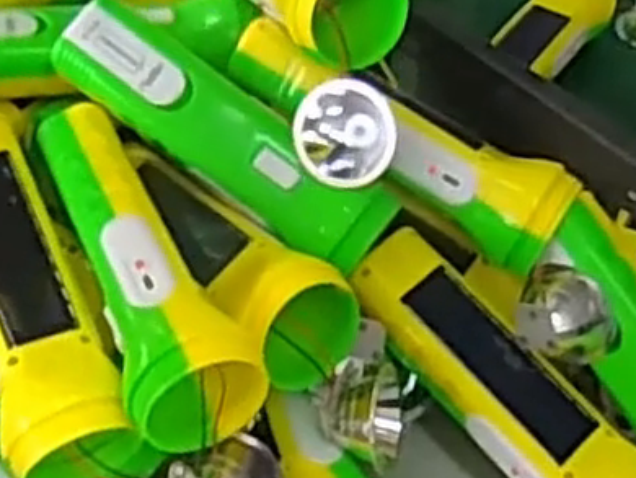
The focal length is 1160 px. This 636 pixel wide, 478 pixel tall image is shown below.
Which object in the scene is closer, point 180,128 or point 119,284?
point 119,284

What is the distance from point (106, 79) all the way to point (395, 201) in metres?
0.13

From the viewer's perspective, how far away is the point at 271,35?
0.49 meters

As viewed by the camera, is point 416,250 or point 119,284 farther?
point 416,250

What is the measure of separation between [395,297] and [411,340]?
1.9cm

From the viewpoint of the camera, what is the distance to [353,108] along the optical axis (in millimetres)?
492

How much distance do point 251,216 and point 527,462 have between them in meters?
0.15

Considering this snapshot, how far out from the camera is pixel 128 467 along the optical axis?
45.7cm

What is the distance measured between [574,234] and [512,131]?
59mm

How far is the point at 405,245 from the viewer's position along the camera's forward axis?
0.49 m

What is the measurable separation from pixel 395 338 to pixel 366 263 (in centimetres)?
3.3

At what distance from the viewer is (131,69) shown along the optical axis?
1.576 feet

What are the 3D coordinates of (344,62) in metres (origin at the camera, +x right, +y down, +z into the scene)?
(0.011, -0.074, 0.480)

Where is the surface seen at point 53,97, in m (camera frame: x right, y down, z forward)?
(-0.123, -0.066, 0.534)

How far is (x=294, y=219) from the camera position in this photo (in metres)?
0.48

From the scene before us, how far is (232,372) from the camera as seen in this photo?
17.08 inches

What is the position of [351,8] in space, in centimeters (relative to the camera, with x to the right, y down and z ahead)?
(1.5, -10.0, 49.6)

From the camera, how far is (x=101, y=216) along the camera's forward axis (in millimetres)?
451

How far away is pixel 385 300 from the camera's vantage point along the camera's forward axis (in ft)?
1.58

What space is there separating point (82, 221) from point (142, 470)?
3.96 inches
